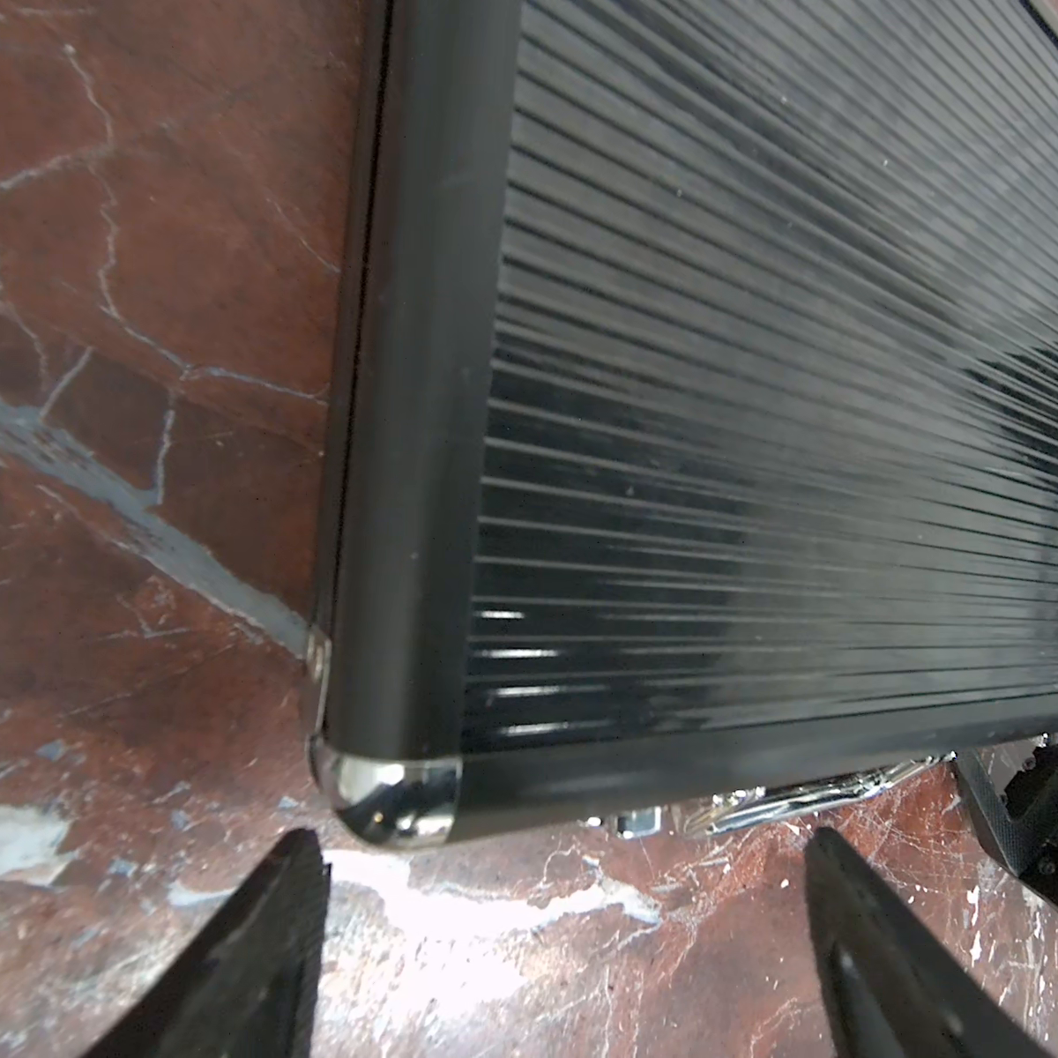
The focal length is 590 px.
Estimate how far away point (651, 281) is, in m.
0.10
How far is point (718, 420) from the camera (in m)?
0.11
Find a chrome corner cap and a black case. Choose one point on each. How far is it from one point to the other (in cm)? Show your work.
Chrome corner cap: at (391, 799), depth ≈ 7.4 cm
Black case: at (750, 465), depth ≈ 11.0 cm
Gap across the image ≈ 6.9 cm
Depth gap = 11.0 - 7.4 = 3.6 cm
Straight-line distance = sqrt(gap across the image^2 + depth gap^2) = sqrt(6.9^2 + 3.6^2) = 7.8 cm
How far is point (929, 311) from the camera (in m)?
0.14
